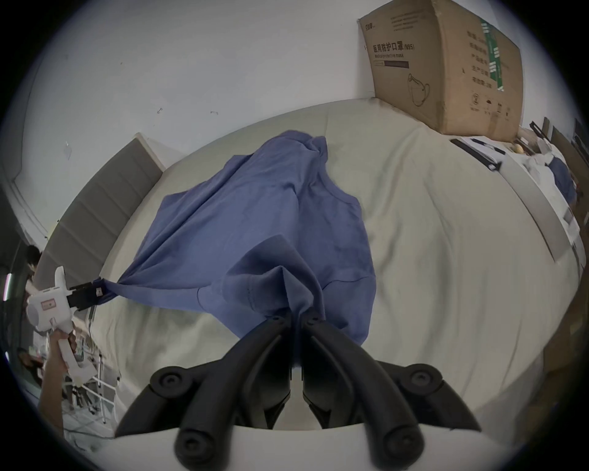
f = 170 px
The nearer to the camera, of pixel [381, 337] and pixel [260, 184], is pixel [381, 337].
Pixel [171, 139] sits 87.3 cm from the camera.
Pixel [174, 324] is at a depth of 22.7 cm.
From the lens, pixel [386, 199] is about 25.6 cm away.
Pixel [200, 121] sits 82.6 cm from the camera.
